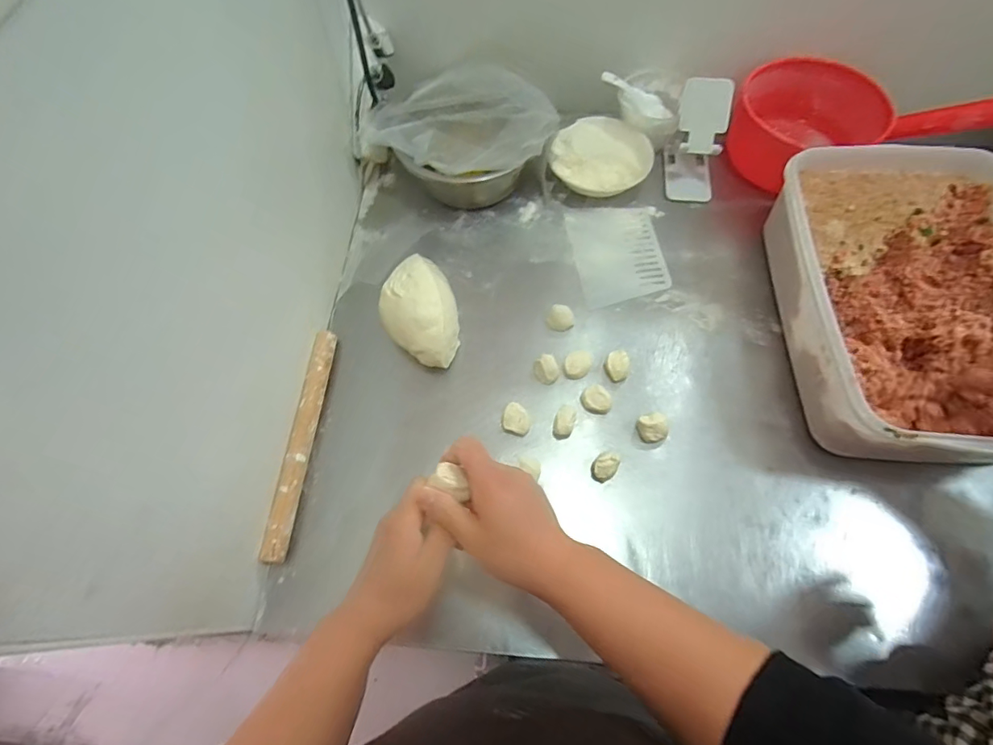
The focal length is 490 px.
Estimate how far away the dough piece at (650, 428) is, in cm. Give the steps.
Endpoints: (635, 428), (669, 428)
Actual span ≈ 3.8 cm
Span in pixels = 669 − 635 = 34 px
Distance = focal length × actual span ÷ span in pixels = 490 × 3.8 ÷ 34 = 54.8 cm
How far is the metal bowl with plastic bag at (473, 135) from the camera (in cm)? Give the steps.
Endpoints: (376, 107), (510, 193)
Actual span ≈ 22.3 cm
Span in pixels = √((510 − 376)² + (193 − 107)²) = 159 px
Distance = focal length × actual span ÷ span in pixels = 490 × 22.3 ÷ 159 = 68.7 cm
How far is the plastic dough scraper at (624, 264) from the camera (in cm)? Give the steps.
Endpoints: (597, 207), (622, 302)
Actual span ≈ 13.4 cm
Span in pixels = √((622 − 597)² + (302 − 207)²) = 98 px
Distance = focal length × actual span ÷ span in pixels = 490 × 13.4 ÷ 98 = 67.0 cm
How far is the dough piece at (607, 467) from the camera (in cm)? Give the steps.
Endpoints: (604, 452), (604, 483)
Actual span ≈ 3.4 cm
Span in pixels = 483 − 452 = 31 px
Distance = focal length × actual span ÷ span in pixels = 490 × 3.4 ÷ 31 = 53.7 cm
